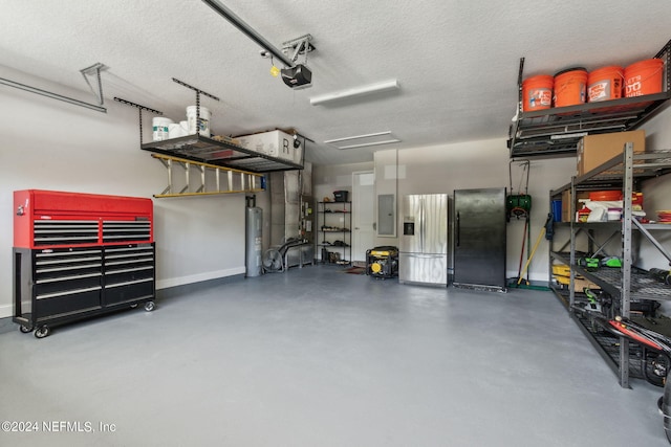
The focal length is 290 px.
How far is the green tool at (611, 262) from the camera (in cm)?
346.5
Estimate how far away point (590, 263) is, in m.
3.486
